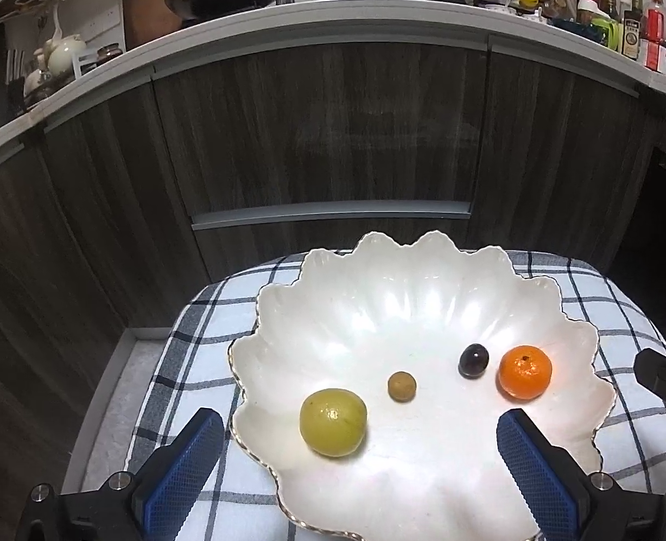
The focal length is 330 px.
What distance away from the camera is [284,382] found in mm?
249

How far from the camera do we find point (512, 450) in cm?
8.2

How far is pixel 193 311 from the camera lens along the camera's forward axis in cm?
35.3

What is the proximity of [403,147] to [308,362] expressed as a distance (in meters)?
0.44

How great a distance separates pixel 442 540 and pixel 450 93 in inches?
23.59

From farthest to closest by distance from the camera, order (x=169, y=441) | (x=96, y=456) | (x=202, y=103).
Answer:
1. (x=96, y=456)
2. (x=202, y=103)
3. (x=169, y=441)

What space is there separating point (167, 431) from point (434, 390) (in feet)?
0.77

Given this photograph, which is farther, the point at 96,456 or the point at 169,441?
the point at 96,456

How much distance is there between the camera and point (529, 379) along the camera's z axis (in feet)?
0.71

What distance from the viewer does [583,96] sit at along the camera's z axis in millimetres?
434

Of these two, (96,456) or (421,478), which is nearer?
(421,478)

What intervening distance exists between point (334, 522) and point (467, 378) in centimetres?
16.9

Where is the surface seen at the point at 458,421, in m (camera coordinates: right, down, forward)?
(0.098, 0.117, 0.227)

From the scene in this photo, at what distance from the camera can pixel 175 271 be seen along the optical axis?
771mm

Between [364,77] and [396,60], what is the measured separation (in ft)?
0.20

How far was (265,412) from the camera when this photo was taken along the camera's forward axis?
8.35 inches

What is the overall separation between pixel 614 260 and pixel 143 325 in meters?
1.33

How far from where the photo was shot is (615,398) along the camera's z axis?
15.3cm

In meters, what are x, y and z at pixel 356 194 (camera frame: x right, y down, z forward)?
(0.043, -0.147, 0.632)

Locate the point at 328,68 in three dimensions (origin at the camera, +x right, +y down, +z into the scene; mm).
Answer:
(-14, -339, 484)

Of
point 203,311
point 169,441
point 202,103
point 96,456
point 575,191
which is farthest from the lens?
point 96,456

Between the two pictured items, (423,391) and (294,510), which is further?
(423,391)

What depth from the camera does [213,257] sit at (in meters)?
0.74
